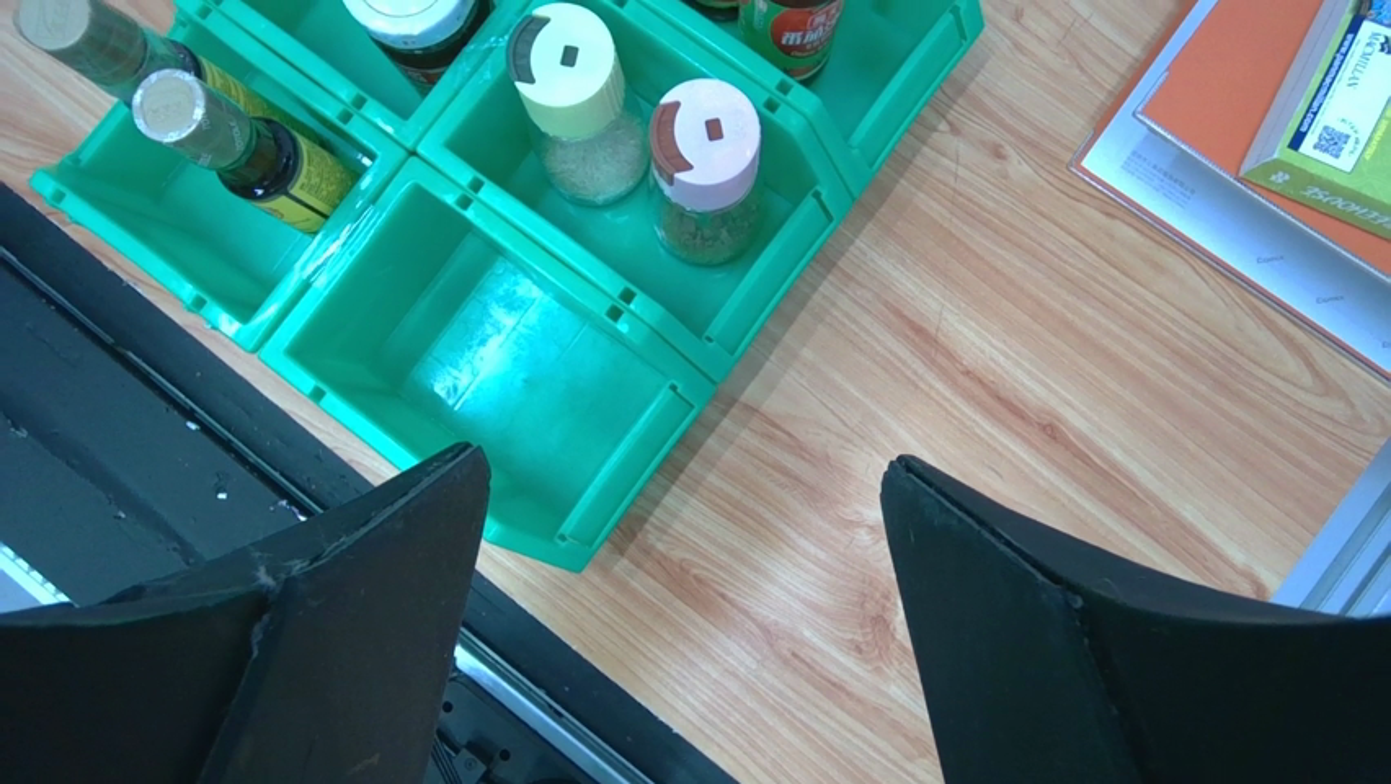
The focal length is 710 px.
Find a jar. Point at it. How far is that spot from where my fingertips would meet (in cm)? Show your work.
Where the fingertips would meet: at (683, 470), depth ≈ 14.9 cm
Jar: at (707, 131), depth ≈ 29.4 cm
Ahead = object depth − fingertip depth = 29.4 − 14.9 = 14.5 cm
Right of the fingertips ≈ 0.9 cm
Down from the fingertips ≈ -12.4 cm
Total distance = √(ahead² + right² + down²) = √(14.5² + 0.9² + (-12.4)²) = 19.1 cm
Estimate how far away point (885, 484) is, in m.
0.148
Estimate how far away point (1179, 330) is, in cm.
38.9
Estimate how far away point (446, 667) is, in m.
0.127
